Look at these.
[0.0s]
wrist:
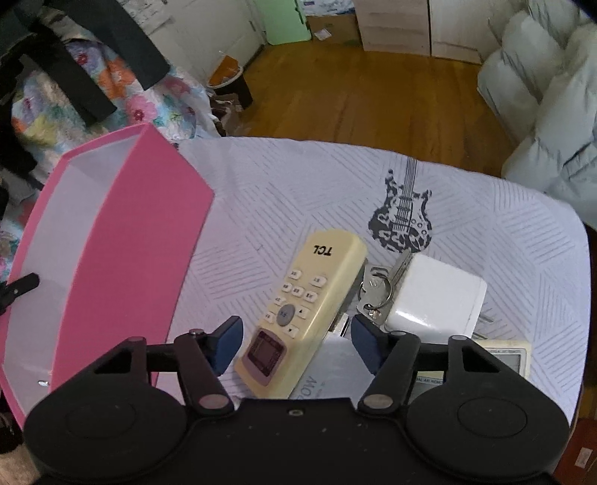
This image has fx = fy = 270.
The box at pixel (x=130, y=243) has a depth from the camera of 7 inches.
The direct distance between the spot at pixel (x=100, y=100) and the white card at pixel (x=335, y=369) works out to 39 inches.
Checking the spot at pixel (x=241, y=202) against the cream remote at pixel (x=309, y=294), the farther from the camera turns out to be the spot at pixel (x=241, y=202).
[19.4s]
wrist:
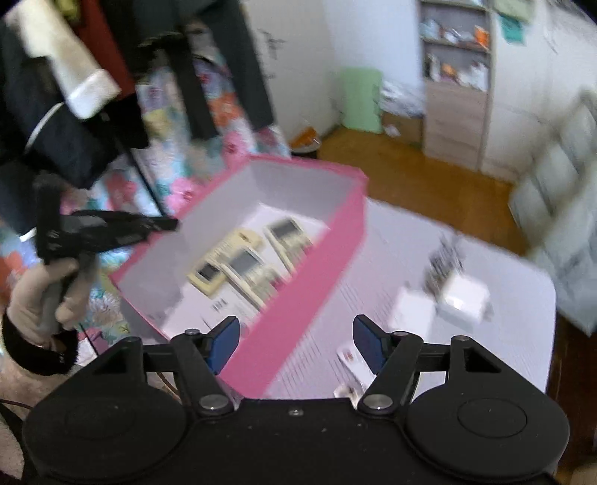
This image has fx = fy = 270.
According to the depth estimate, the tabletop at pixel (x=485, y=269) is 13 inches from the camera.
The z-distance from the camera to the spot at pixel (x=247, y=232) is 17 inches.
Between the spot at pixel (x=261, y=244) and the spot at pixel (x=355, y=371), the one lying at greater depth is the spot at pixel (x=261, y=244).
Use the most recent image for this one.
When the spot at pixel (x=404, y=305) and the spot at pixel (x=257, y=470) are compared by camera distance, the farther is the spot at pixel (x=404, y=305).
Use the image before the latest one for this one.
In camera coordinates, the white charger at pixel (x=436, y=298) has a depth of 6 inches.
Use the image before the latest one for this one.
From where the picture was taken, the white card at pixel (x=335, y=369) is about 6 inches away.
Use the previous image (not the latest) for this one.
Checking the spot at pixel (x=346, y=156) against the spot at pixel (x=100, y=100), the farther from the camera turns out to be the spot at pixel (x=100, y=100).
